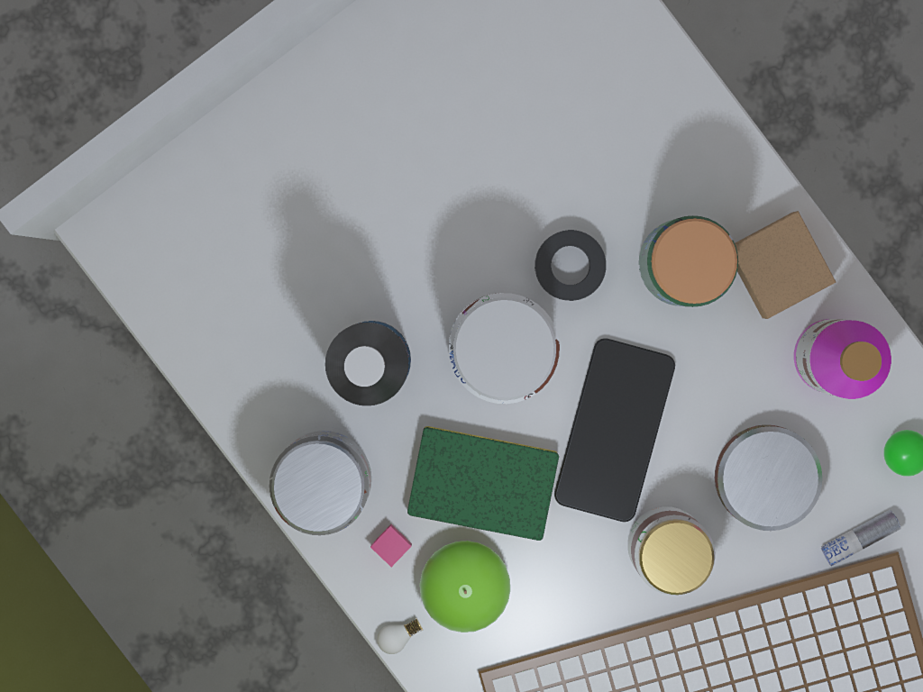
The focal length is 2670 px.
Operator: Does the camera see the surface at 46,68 from a shorter distance than the battery at 861,537?
Robot: no
Operator: Where along the depth axis is the jar at 504,348, counting from the camera?
Robot: Depth: 2.06 meters.
Operator: Is the surface at 501,469 less than 5 meters away from where the picture was taken?
Robot: yes
Operator: What's the camera depth reading for the surface at 504,274?
Robot: 2.19 meters, roughly.
Operator: need distance the jar at 504,348 to the battery at 861,537
Robot: My estimate is 0.35 meters.
